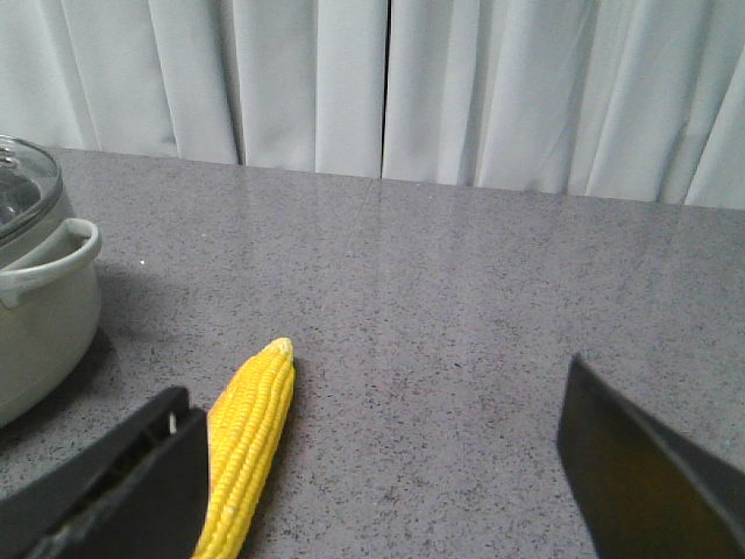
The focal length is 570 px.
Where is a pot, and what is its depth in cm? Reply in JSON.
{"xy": [50, 294], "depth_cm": 37.3}
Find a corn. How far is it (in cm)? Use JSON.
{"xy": [247, 416], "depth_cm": 34.7}
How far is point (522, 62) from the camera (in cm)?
67.7
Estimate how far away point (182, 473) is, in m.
0.103
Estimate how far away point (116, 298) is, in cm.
52.3
